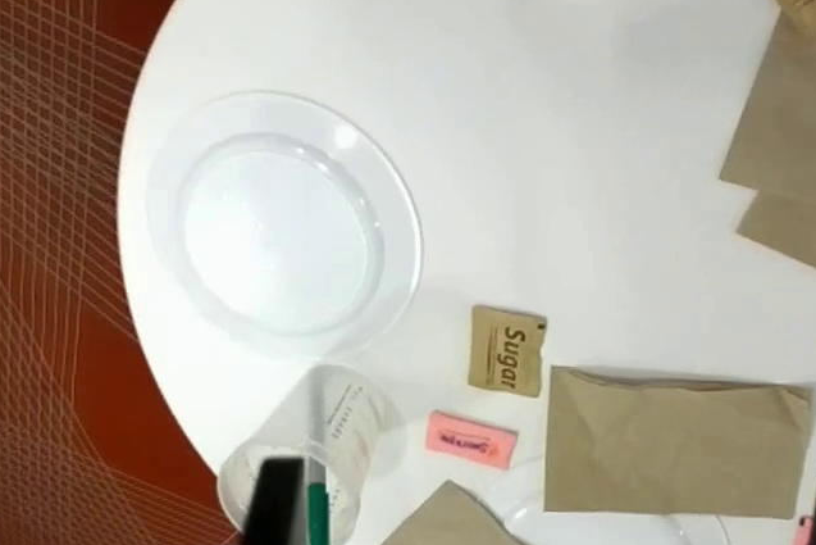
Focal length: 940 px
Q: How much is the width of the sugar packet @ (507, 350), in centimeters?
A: Around 5cm, I'd say.
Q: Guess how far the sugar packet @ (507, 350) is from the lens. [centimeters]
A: The sugar packet @ (507, 350) sits about 62cm away.
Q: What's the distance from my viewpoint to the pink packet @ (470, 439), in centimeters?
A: The depth is 67cm.
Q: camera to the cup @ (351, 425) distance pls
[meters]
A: Approximately 0.65m.
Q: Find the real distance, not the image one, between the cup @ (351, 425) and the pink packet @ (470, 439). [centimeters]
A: About 9cm apart.
